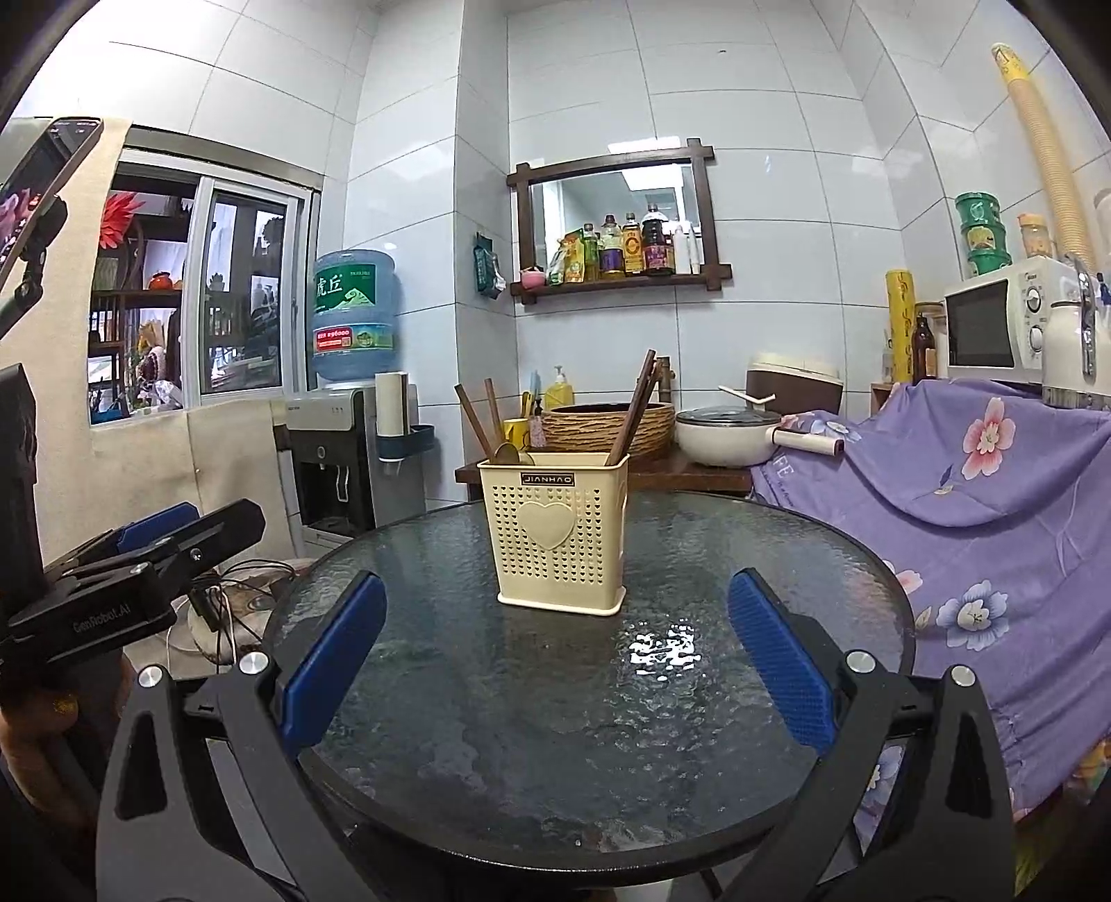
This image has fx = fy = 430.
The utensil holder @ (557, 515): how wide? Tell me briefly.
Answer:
Side to side, the width of the utensil holder @ (557, 515) is about 136 mm.
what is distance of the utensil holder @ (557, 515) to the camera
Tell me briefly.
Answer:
Relative to the camera, the utensil holder @ (557, 515) sits at a depth of 405 mm.
